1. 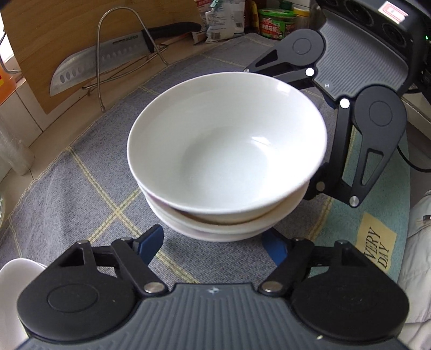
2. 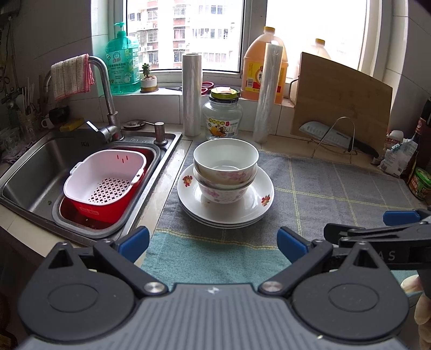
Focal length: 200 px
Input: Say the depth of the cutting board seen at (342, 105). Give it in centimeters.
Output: Looks like 47.8 centimetres.
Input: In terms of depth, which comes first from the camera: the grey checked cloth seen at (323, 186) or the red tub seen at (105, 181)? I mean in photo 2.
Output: Closer: the grey checked cloth
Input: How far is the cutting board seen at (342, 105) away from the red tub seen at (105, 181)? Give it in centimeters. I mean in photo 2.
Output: My estimate is 74.3 centimetres.
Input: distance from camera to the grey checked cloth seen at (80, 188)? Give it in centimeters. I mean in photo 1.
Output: 19.5 centimetres or so.
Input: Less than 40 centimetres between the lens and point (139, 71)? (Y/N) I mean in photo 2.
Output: N
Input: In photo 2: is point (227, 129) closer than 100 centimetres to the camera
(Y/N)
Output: Y
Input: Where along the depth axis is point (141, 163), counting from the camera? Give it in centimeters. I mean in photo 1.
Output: Somewhere near 10.6 centimetres.
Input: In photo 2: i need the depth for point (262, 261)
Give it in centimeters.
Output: It's 30.5 centimetres away.
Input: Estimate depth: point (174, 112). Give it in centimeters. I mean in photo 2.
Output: Roughly 65.1 centimetres from the viewpoint.
